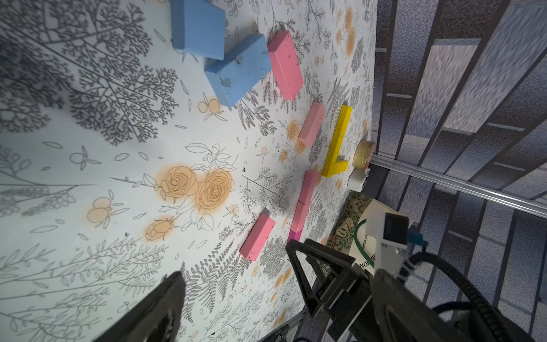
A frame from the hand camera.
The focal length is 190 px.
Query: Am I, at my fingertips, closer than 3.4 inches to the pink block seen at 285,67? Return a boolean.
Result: false
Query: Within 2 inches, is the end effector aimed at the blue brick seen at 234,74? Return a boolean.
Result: false
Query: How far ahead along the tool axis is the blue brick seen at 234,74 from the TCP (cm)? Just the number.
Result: 10.7
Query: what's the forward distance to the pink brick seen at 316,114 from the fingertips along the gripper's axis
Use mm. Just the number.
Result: 237
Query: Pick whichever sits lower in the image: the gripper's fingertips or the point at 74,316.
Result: the point at 74,316
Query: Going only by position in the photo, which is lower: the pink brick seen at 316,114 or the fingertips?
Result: the fingertips
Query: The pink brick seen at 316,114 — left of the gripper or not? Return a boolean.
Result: false
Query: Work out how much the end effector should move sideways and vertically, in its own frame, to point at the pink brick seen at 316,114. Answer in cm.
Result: 6.2 right, 2.5 up
